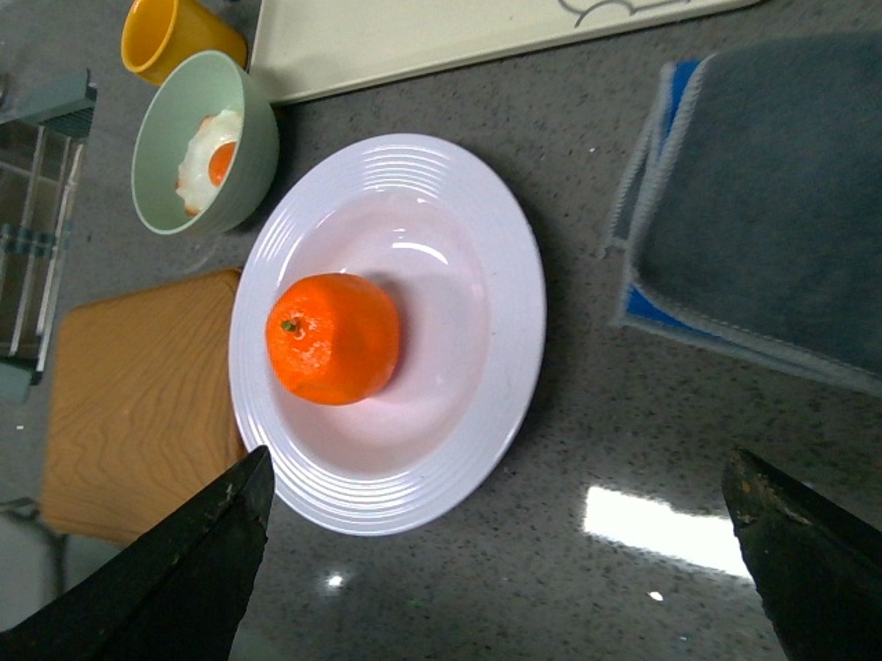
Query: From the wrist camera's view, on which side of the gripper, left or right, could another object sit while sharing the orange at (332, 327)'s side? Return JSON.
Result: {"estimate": "left"}
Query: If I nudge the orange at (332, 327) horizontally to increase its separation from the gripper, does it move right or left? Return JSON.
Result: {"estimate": "left"}
